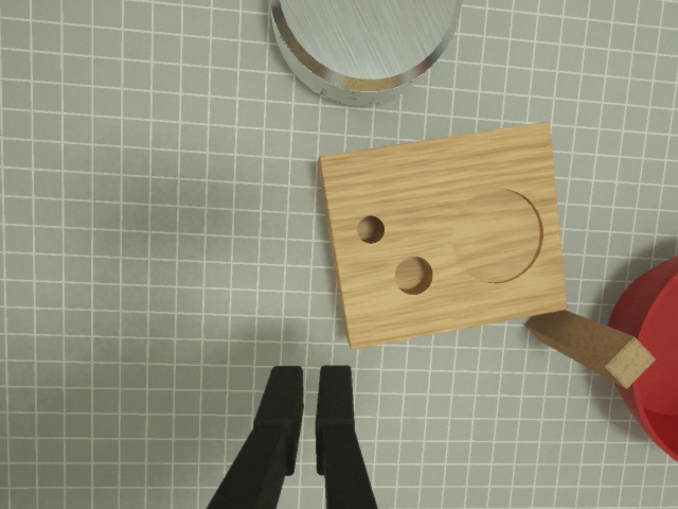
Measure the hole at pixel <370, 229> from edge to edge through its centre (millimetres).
13 mm
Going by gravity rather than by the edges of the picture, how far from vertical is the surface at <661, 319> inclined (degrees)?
90°
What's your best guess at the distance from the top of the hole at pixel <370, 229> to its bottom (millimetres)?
25 mm
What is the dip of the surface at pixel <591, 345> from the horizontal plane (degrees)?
90°
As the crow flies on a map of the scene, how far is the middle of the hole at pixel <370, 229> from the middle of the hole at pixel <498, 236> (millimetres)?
62 mm
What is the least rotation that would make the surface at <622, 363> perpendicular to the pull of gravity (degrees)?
1°
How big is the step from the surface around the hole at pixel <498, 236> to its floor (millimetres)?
3 mm
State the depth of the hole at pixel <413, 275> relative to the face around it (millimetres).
15 mm
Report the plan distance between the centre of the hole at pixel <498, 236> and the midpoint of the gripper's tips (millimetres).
102 mm
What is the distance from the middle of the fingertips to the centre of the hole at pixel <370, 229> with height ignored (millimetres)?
58 mm
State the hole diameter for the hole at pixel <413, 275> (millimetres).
19 mm
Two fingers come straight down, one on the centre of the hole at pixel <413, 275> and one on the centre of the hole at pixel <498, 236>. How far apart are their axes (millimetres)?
45 mm
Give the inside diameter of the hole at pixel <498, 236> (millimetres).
46 mm
